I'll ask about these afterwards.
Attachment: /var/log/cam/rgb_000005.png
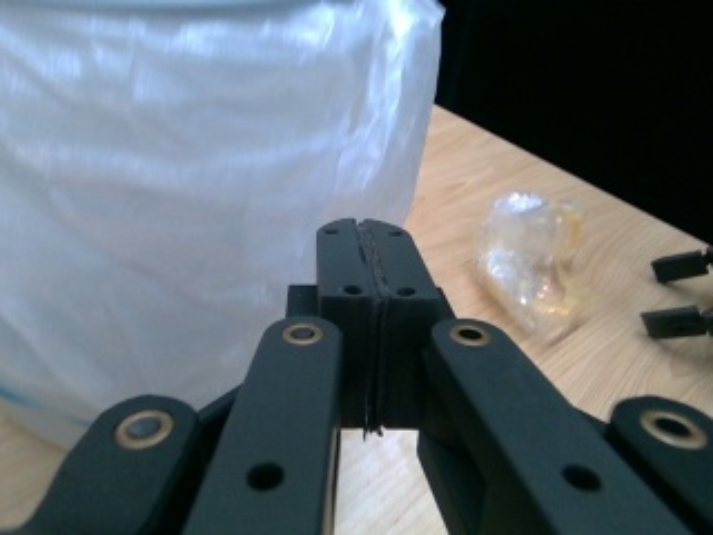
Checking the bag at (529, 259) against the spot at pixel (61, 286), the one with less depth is the spot at pixel (61, 286).
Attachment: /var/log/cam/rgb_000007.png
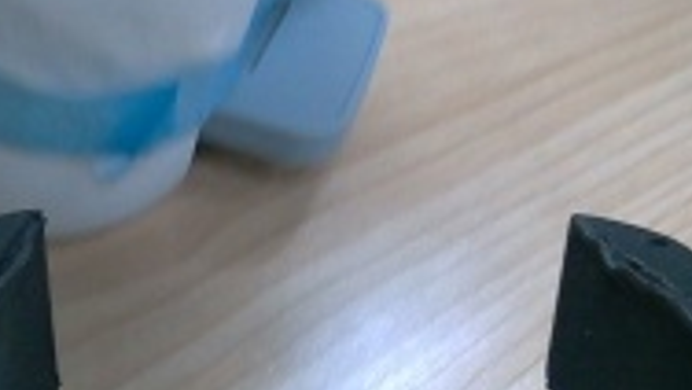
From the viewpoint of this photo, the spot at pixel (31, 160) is 16 centimeters away.
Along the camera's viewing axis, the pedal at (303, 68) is 21 centimeters out.
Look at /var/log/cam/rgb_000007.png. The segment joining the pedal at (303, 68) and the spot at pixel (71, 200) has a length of 7 centimeters.
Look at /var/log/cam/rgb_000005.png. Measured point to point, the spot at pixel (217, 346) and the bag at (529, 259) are 33 centimeters apart.
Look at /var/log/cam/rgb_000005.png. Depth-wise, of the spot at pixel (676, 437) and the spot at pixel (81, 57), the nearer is the spot at pixel (676, 437).
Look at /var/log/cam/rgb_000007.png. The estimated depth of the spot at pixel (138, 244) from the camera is 19 centimeters.
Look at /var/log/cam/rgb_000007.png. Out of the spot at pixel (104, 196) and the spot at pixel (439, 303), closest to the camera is the spot at pixel (104, 196).
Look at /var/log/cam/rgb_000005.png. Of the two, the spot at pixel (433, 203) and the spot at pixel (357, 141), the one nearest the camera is the spot at pixel (357, 141).
